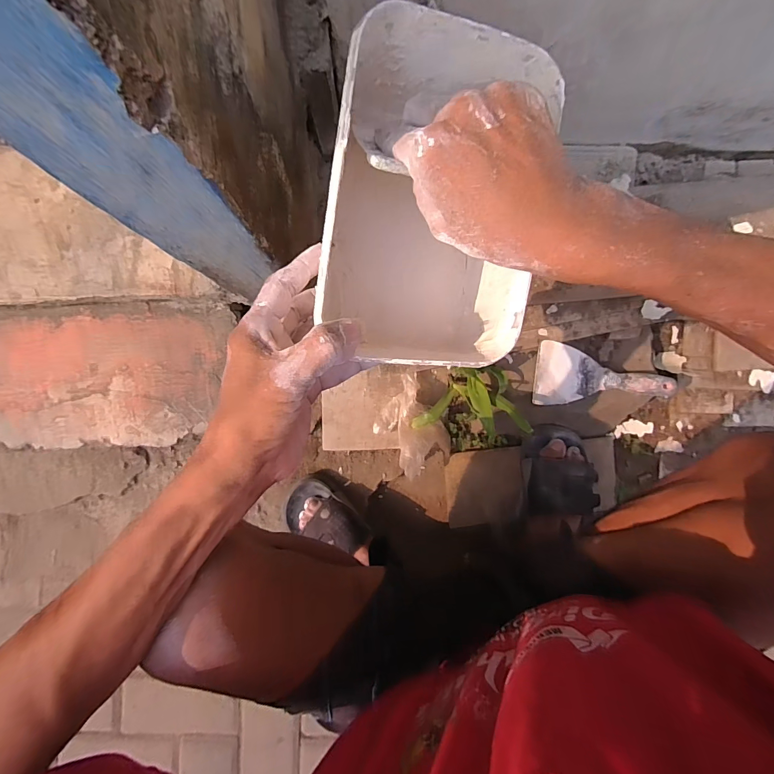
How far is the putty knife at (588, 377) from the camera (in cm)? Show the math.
Edge pixels: (533, 382), (677, 382)
True size across the view ≈ 21.3 cm
Size in the image = 677 - 533 = 144 px
Focal length ≈ 380 px
Distance from the camera = focal length · true size / size in the image = 380 · 21.3 / 144 = 56.2 cm
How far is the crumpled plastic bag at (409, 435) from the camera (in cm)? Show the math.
Edge pixels: (400, 378), (449, 446)
True size across the view ≈ 13.7 cm
Size in the image = √((449 - 400)² + (446 - 378)²) = 84 px
Distance from the camera = focal length · true size / size in the image = 380 · 13.7 / 84 = 62.0 cm
